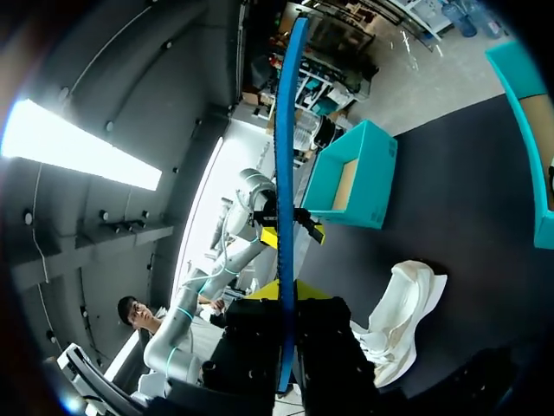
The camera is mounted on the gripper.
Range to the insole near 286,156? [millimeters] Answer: 74 mm or so.
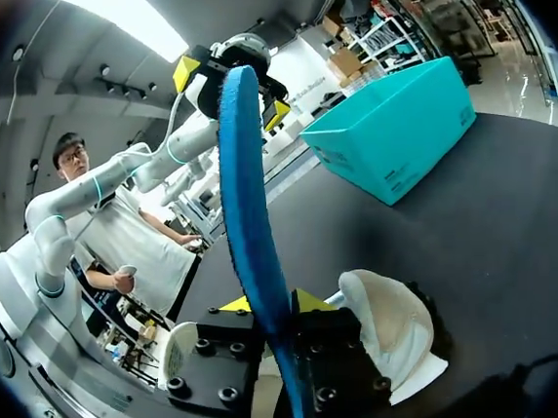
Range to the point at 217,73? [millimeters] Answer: 206 mm or so.
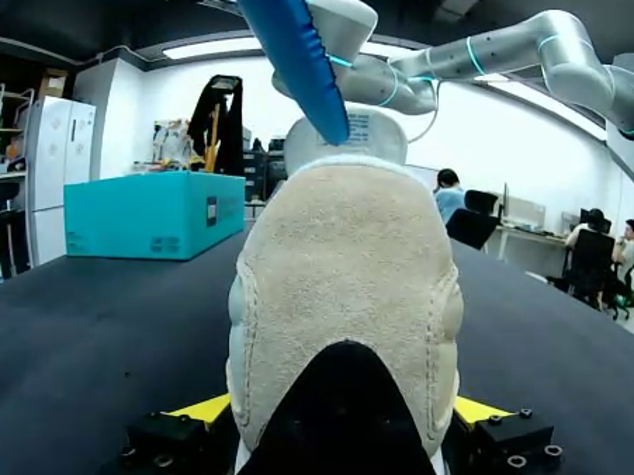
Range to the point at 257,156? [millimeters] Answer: 2776 mm or so.
